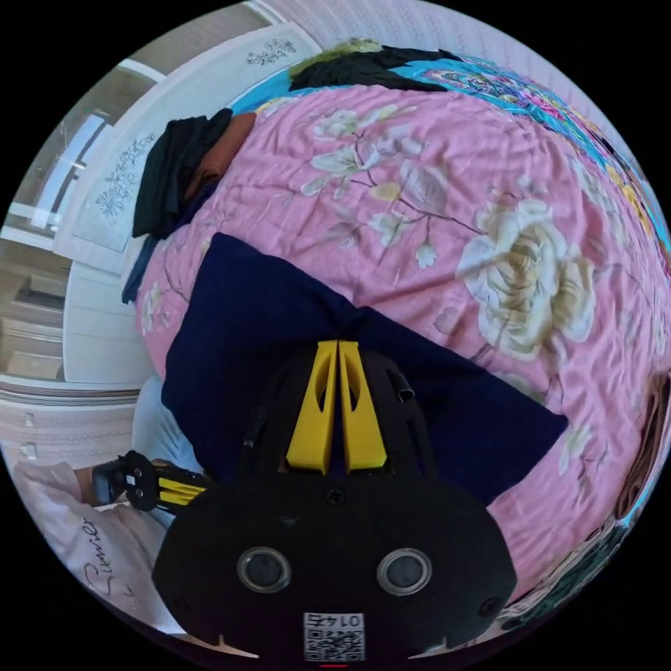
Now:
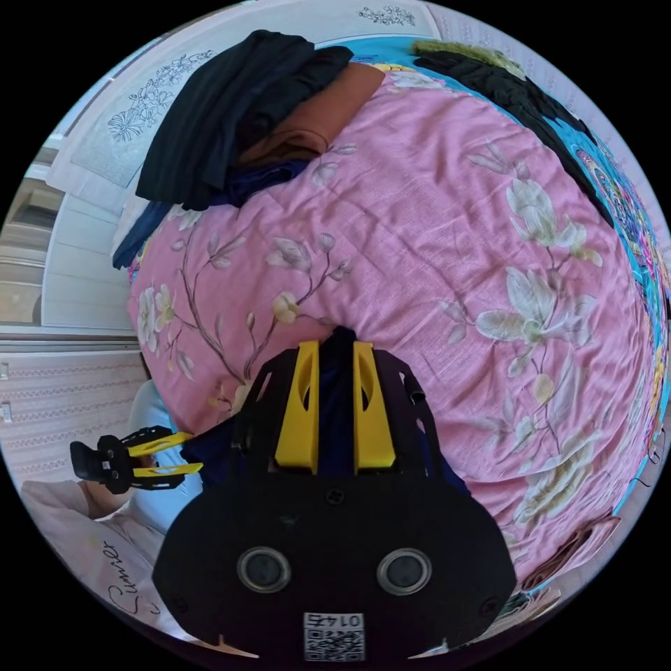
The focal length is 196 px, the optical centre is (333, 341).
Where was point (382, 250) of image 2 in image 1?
[245, 195]
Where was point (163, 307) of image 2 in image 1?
[156, 295]
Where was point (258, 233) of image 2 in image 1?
[198, 225]
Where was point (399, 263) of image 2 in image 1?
[252, 195]
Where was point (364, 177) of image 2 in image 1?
[239, 173]
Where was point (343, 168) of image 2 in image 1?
[231, 175]
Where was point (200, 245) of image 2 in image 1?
[172, 249]
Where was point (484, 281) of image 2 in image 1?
[297, 172]
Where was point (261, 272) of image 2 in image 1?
[199, 239]
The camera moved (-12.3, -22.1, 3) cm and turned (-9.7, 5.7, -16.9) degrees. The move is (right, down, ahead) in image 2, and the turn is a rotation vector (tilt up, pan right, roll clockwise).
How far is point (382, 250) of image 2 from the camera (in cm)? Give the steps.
In image 1: (245, 195)
Lens distortion: too large to triangulate
Depth ≈ 15.4 cm
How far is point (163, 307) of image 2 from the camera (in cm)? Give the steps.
In image 1: (156, 295)
Lens distortion: too large to triangulate
Depth ≈ 22.8 cm
